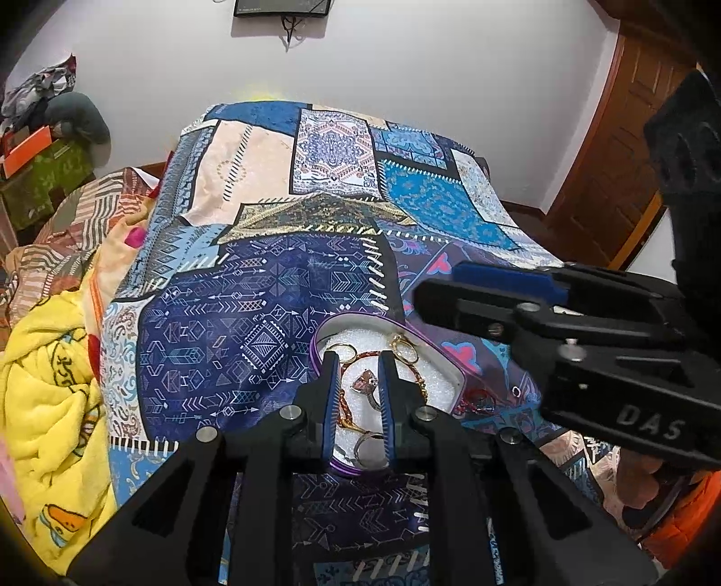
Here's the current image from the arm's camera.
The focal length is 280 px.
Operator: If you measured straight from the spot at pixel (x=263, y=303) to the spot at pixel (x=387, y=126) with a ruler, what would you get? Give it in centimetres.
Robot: About 64.2cm apart.
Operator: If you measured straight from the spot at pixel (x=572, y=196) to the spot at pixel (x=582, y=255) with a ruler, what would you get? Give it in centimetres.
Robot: About 45.0cm apart.
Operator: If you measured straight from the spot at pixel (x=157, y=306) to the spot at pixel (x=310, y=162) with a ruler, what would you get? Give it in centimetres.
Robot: About 41.7cm apart.
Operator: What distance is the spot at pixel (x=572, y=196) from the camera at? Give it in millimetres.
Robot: It's about 1520mm away.
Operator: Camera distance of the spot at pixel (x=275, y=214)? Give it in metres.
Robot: The camera is 0.349m from the spot at pixel (x=275, y=214).
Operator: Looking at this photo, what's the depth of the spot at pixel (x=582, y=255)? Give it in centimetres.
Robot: 147.7cm or so.
